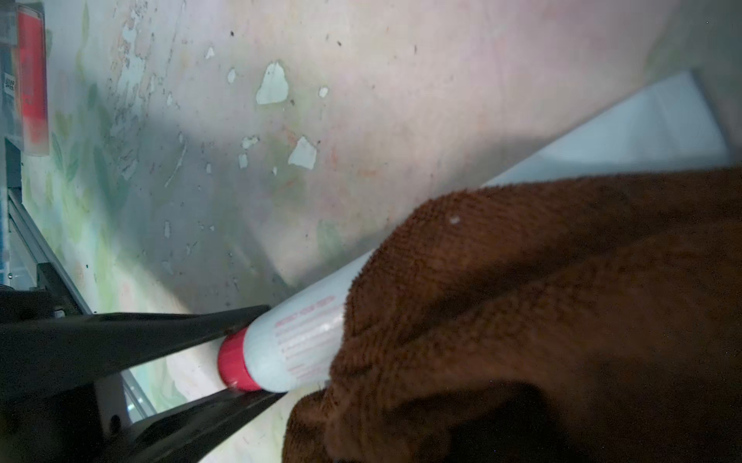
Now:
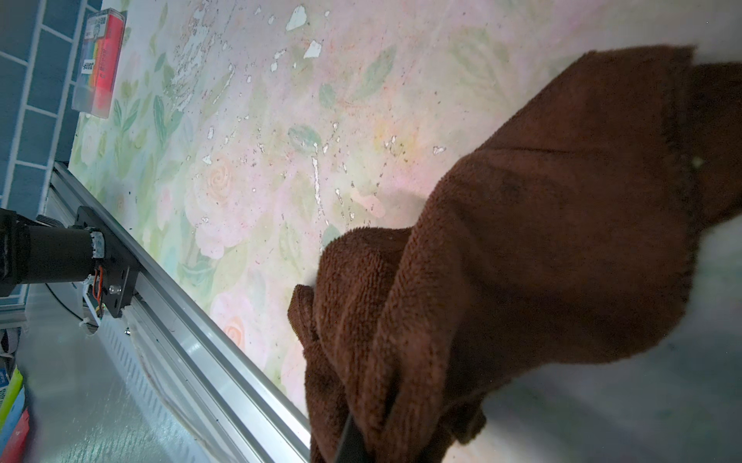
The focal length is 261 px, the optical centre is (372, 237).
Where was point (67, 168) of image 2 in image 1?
[21, 202]
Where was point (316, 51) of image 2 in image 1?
[308, 157]
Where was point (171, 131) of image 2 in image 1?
[119, 204]
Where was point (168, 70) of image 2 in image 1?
[104, 114]
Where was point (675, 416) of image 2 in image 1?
out of view
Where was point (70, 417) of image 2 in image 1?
out of view
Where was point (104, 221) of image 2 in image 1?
[67, 287]
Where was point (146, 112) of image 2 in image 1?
[88, 165]
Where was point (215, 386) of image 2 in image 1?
out of view
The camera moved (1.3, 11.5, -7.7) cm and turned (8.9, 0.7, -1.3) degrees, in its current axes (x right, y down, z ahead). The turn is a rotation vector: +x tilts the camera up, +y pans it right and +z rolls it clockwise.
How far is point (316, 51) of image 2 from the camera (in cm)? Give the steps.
In image 1: (308, 157)
Lens distortion: small, but non-square pixels can throw off triangulation
Depth by eye ≈ 19.4 cm
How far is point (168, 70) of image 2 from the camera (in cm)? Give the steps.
In image 1: (104, 114)
Lens distortion: small, but non-square pixels can throw off triangulation
Depth by eye ≈ 30.5 cm
